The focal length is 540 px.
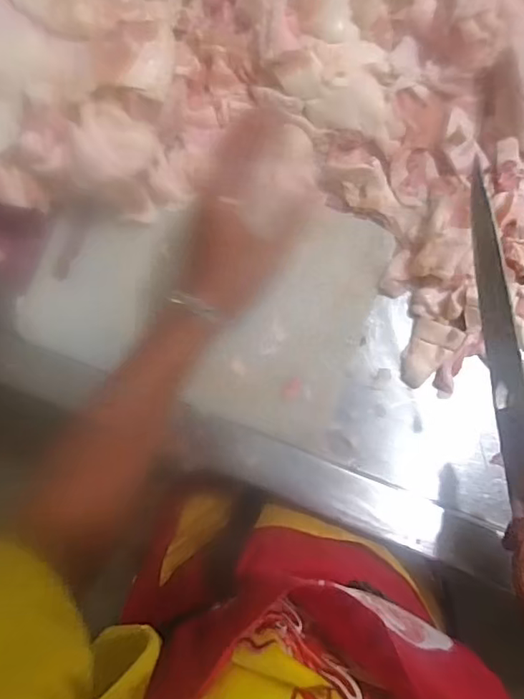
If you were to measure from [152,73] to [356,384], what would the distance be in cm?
34.6

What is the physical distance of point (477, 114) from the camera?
51.4 centimetres

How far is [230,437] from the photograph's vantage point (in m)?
0.548

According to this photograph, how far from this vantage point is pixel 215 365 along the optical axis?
0.546 m

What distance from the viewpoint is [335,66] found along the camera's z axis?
50.5 centimetres

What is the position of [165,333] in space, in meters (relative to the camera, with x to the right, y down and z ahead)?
(-0.072, -0.012, 0.398)

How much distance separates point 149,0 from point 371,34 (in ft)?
0.705

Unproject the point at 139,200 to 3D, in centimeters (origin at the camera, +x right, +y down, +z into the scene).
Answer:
(-12.7, -15.4, 55.4)

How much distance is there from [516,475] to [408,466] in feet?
0.425

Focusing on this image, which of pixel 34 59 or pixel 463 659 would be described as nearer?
pixel 463 659

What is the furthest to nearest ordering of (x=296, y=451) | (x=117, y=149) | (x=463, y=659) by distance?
(x=296, y=451), (x=117, y=149), (x=463, y=659)

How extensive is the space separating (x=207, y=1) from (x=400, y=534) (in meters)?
0.562

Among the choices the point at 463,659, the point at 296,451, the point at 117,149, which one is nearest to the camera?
the point at 463,659

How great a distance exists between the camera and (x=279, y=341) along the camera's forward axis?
21.32 inches

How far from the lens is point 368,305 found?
544mm

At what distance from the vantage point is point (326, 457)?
0.539 metres

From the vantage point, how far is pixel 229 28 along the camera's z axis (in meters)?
0.546

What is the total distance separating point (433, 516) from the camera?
0.528m

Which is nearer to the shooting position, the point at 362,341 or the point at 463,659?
the point at 463,659

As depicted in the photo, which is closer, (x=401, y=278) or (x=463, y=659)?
(x=463, y=659)

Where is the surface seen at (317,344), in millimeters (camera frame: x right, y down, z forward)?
(56, -5, 536)

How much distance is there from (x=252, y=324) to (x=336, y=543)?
0.745 ft

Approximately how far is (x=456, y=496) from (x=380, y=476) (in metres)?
0.077
